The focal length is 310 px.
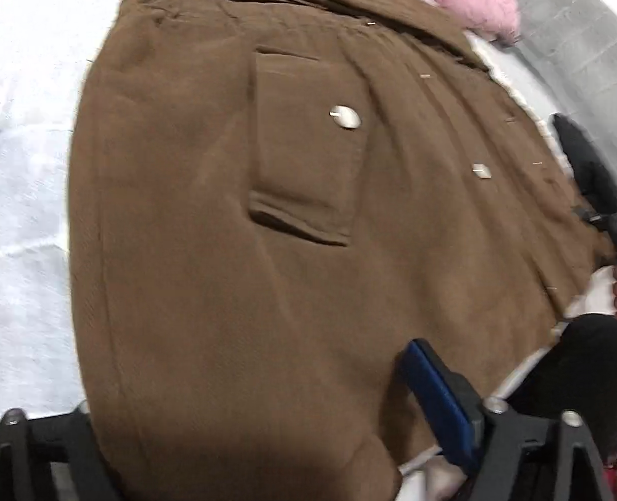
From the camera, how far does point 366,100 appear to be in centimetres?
18.4

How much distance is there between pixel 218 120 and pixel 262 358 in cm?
10.8

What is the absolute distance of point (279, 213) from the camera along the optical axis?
0.393 feet

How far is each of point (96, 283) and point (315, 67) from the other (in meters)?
0.18

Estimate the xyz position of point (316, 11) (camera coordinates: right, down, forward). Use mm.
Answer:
(11, -240, 244)

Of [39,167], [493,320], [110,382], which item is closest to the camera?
[110,382]

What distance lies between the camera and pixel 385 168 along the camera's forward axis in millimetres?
163

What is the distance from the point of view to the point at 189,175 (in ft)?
0.37

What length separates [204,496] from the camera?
0.07 metres

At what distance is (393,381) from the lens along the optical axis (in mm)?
112

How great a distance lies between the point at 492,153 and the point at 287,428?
0.28 metres

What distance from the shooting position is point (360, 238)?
0.441 feet

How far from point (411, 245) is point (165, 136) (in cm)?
12.4

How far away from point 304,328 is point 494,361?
0.12m

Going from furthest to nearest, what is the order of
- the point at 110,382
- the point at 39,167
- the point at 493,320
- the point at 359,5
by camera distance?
the point at 359,5, the point at 493,320, the point at 39,167, the point at 110,382

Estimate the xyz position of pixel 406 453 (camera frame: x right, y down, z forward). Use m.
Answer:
(0.042, 0.084, 0.105)

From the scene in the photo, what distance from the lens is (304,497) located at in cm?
7.6

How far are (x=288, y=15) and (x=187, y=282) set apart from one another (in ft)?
0.82

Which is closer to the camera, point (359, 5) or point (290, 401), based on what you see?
point (290, 401)

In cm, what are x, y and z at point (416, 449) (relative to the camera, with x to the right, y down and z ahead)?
(4.8, 8.4, 10.7)

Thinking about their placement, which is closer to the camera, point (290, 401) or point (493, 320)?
point (290, 401)

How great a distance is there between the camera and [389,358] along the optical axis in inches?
4.53

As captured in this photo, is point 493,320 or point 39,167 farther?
point 493,320
